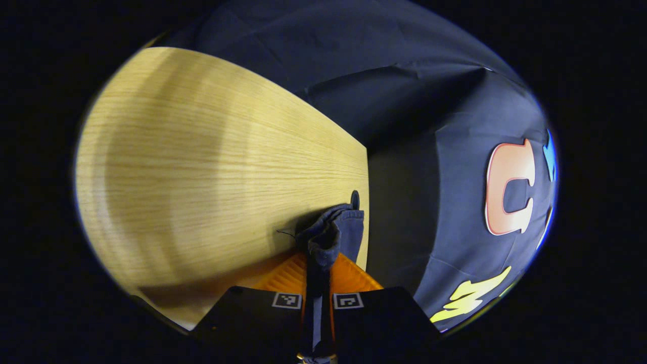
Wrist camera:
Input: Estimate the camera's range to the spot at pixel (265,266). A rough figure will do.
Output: About 4 in
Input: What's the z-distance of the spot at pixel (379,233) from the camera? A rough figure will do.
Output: About 16 in
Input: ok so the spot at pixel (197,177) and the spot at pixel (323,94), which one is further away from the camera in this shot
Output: The spot at pixel (323,94)
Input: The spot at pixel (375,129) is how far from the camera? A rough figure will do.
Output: About 16 in
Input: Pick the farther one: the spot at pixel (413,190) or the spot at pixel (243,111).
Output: The spot at pixel (413,190)
